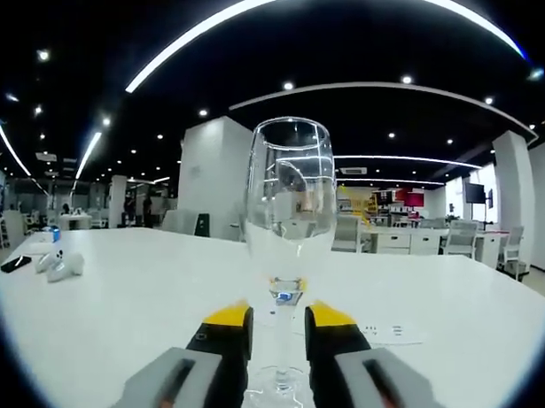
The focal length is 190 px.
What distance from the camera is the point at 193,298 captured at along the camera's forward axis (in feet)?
1.04

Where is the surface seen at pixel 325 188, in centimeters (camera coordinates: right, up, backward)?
(2.7, 0.8, -9.3)

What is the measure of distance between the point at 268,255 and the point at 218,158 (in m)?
2.79

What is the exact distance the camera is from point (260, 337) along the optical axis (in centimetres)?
21.6

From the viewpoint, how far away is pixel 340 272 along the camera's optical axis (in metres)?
0.53

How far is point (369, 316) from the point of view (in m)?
0.25

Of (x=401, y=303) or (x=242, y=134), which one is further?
(x=242, y=134)

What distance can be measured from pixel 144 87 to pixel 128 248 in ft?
9.49

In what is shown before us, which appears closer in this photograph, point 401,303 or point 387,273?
point 401,303

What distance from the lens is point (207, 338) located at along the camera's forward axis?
0.07 m

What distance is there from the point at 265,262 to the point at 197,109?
368.1cm

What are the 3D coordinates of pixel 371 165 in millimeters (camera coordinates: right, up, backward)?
(2839, 1135, -4808)

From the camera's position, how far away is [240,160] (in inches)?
121.84

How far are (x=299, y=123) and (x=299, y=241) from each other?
0.201 feet

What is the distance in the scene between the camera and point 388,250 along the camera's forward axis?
69.72 inches

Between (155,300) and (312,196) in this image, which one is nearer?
(312,196)

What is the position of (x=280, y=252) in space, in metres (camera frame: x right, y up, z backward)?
(0.004, -0.025, -0.093)

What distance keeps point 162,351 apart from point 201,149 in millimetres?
3022

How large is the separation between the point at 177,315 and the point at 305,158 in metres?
0.31

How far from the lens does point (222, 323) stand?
0.262 feet

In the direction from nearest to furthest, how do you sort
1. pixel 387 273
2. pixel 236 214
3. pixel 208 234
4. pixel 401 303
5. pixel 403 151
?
pixel 401 303 < pixel 387 273 < pixel 208 234 < pixel 236 214 < pixel 403 151

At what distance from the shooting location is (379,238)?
1.85 m

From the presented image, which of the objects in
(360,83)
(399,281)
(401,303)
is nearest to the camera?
(401,303)
